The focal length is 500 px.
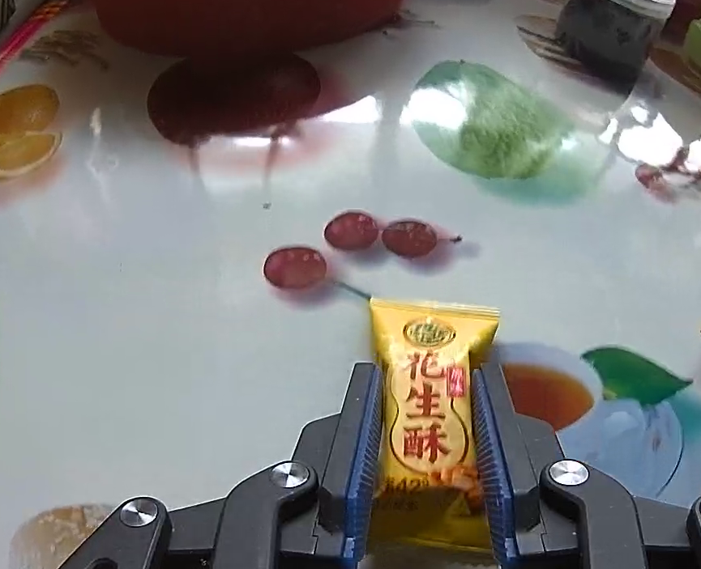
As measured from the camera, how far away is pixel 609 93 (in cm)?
24.9

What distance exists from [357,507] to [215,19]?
0.224m

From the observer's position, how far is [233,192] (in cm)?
18.1

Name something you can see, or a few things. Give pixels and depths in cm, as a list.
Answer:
- yellow peanut-candy packet (429, 405): 11.1 cm

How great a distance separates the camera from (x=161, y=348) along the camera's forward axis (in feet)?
0.474

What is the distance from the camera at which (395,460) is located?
0.338 feet

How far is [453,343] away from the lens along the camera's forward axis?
12.3 cm

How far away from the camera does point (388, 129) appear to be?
20.8 centimetres

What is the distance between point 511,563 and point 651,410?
10.7 centimetres

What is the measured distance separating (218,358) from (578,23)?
282mm

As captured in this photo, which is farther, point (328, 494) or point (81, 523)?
point (81, 523)

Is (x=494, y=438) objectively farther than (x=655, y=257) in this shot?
No

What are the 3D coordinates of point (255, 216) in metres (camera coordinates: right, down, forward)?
(-0.034, -0.024, 0.175)

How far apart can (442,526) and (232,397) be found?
69 mm

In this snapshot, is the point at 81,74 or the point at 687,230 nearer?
the point at 687,230

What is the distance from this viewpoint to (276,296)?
158mm

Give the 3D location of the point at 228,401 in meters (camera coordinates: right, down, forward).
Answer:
(-0.036, 0.034, 0.138)

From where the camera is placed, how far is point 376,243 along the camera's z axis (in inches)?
6.81
